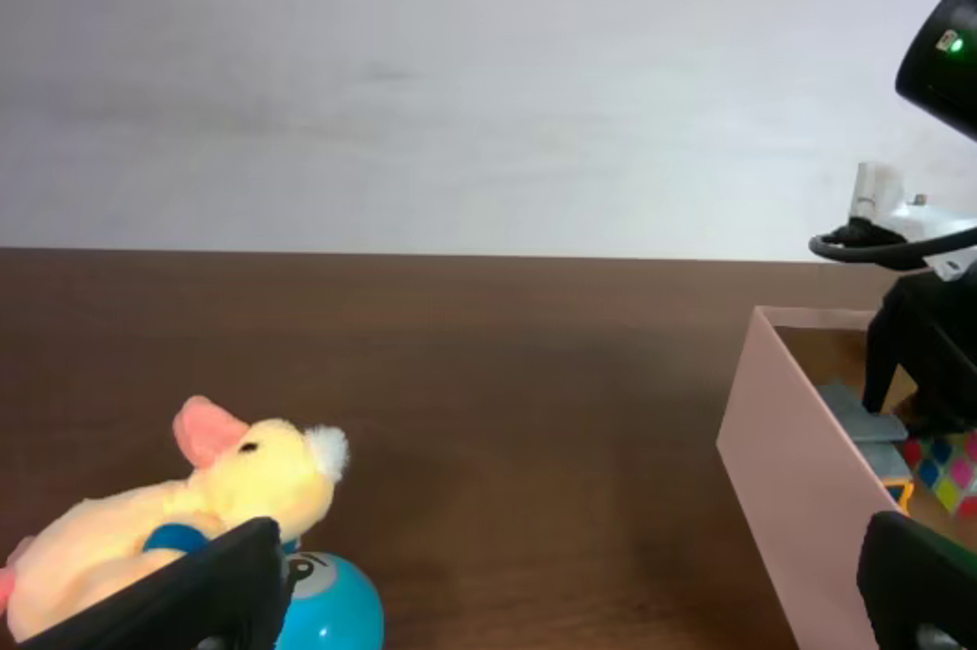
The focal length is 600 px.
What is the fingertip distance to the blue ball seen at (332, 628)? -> about 157 millimetres
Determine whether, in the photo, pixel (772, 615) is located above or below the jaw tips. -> below
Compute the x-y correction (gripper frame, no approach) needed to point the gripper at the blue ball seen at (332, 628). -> left 86 millimetres and down 111 millimetres
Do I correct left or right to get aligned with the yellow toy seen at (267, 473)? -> left
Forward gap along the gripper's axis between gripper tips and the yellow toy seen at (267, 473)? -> about 117 millimetres
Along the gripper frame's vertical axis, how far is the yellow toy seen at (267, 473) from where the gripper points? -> down 81 millimetres
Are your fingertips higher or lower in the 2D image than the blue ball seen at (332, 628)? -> higher
